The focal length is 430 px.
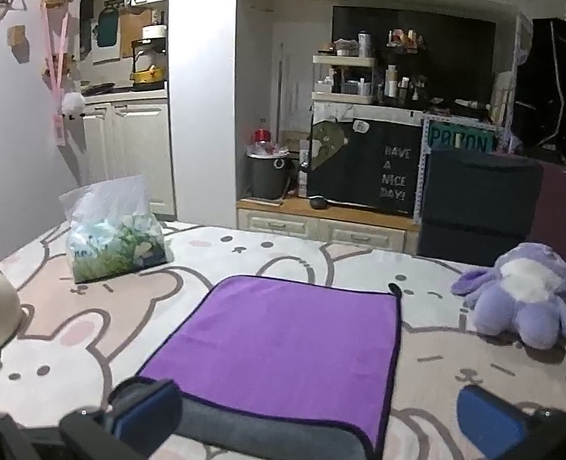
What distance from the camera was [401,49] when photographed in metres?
2.034

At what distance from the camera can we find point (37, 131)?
1.149 m

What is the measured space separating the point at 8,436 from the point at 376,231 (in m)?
2.303

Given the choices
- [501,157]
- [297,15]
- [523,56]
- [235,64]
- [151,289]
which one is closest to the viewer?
[151,289]

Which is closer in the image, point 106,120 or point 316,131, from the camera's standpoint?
point 316,131

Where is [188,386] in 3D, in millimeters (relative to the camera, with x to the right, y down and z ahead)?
(-111, 177, 461)

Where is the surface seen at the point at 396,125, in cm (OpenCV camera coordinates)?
(58.5, -56.1, 215.5)

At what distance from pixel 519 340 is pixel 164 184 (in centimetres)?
246.3

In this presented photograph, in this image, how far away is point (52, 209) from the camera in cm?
126.4

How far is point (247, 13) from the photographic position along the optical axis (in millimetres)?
2221

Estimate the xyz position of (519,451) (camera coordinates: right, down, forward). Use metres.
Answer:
(0.044, 0.040, 0.063)

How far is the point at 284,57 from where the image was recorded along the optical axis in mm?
2566

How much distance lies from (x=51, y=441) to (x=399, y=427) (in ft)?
1.336

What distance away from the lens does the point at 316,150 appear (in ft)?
7.786

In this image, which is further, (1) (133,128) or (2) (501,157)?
(1) (133,128)

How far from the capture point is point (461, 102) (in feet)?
7.332

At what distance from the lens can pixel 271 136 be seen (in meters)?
2.606

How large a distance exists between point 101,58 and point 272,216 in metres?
1.974

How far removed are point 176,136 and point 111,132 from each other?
52.3cm

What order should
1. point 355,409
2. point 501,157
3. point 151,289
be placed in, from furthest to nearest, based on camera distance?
point 501,157 > point 151,289 > point 355,409

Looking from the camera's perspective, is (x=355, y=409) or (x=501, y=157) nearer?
(x=355, y=409)

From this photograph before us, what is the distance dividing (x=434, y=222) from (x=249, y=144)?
149.4cm

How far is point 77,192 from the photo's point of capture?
0.681 meters
